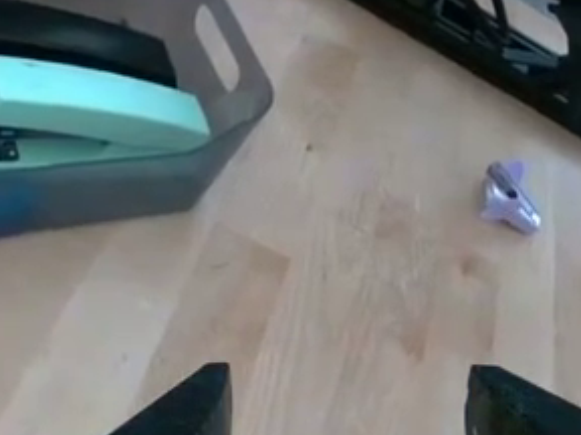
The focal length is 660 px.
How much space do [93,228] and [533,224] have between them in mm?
309

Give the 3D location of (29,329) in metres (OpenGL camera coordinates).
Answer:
(-0.117, -0.050, -0.287)

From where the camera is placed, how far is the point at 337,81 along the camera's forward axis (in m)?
0.488

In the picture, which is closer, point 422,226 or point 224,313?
point 224,313

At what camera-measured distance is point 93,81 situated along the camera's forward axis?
1.035 ft

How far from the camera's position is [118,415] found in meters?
0.281

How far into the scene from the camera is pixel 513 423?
85 millimetres

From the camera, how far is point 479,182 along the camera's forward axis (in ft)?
1.608

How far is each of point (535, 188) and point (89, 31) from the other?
353mm

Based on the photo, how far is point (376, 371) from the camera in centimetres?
35.3

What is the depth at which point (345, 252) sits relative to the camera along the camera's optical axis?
0.394 metres

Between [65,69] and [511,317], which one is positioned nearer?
[65,69]

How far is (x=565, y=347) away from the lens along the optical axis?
0.427 meters

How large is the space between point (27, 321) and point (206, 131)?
132 millimetres

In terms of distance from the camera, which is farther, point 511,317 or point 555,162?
point 555,162

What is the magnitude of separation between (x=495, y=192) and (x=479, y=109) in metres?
0.104

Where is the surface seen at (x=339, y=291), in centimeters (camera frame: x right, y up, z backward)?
(2.8, -4.3, -37.5)
